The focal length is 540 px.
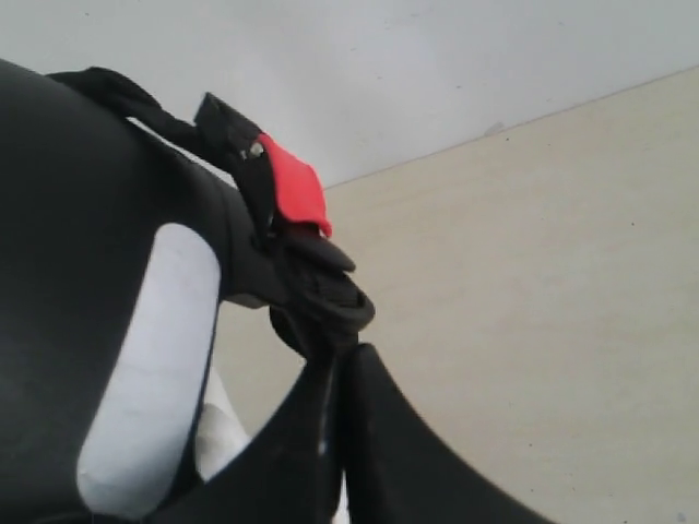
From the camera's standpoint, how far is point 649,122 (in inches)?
18.22

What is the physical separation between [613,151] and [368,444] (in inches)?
18.07

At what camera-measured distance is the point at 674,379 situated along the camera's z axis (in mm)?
334

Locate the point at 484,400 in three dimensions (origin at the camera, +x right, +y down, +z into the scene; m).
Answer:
(0.100, 0.118, 0.396)

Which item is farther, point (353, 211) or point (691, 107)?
point (353, 211)

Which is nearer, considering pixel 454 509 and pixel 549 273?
pixel 454 509

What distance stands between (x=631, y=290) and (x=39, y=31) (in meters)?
0.575

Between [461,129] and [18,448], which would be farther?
[461,129]

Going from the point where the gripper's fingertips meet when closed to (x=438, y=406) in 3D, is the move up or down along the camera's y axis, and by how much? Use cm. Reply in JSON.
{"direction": "down", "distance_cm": 9.7}

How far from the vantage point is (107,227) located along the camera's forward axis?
0.351 ft

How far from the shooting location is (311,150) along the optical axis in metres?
0.607

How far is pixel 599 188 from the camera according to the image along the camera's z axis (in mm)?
451

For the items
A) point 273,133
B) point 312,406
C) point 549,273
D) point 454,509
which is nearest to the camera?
point 454,509

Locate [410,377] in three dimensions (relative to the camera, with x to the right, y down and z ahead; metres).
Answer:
(0.051, 0.114, 0.444)

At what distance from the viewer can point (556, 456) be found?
34.5 cm

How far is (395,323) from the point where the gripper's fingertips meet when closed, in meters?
0.372

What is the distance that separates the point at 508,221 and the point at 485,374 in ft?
0.483

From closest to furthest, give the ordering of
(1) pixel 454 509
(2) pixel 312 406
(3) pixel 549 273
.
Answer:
(1) pixel 454 509 < (2) pixel 312 406 < (3) pixel 549 273

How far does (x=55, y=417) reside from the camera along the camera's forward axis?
90 mm

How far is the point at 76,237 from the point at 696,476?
1.113 ft

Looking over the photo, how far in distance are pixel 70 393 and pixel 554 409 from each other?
340 mm

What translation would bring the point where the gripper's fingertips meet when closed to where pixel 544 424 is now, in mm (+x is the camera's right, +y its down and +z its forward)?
(132, 92, 241)

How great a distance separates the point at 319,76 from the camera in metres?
0.526

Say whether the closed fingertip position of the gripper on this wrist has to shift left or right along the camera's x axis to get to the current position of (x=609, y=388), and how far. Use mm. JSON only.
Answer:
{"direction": "right", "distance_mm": 171}

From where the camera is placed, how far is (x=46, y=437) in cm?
8.8

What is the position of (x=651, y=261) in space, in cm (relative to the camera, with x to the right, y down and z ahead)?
(21.7, 1.6, 38.8)

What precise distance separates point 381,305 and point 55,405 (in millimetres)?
428
